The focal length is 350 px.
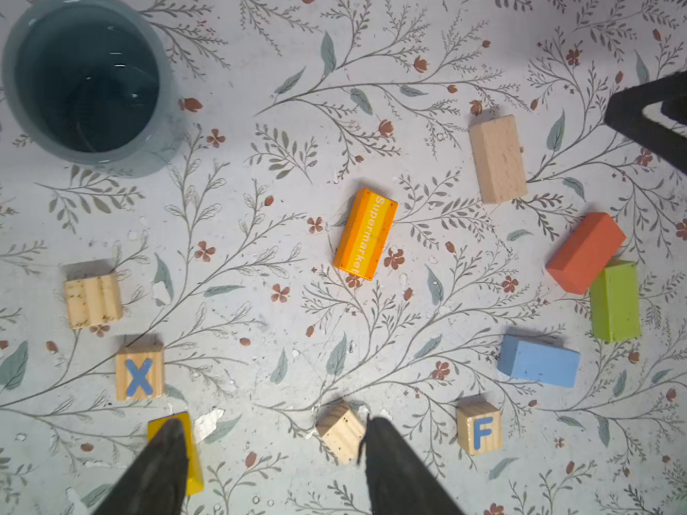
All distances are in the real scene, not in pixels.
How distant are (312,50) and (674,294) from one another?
385 millimetres

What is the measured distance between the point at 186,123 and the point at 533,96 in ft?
0.916

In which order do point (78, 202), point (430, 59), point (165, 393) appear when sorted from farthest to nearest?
1. point (430, 59)
2. point (165, 393)
3. point (78, 202)

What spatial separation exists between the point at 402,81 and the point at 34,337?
0.318 meters

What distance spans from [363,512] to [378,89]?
1.034 feet

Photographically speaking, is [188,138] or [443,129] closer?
[188,138]

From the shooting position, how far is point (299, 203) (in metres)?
0.258

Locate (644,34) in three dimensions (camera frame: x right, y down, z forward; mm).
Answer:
(252, -180, 343)

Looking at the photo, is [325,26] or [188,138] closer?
[188,138]

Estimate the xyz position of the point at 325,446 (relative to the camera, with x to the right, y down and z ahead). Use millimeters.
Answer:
(-17, 139, 283)

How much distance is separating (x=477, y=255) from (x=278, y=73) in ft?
0.685

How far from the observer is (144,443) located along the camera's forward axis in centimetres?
23.7

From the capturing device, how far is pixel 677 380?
0.392 metres

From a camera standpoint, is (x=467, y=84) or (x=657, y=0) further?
(x=657, y=0)

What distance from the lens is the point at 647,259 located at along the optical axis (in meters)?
0.368

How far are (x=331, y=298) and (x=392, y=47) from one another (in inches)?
7.35

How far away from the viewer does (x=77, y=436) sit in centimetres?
22.1

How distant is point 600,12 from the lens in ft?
1.072

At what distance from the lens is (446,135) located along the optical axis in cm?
29.2

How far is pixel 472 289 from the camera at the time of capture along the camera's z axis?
31.3 centimetres

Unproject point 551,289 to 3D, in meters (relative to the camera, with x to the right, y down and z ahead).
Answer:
(0.173, 0.024, 0.338)

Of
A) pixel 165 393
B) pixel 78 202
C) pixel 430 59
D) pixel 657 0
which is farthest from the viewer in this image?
pixel 657 0

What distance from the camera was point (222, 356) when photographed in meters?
0.250
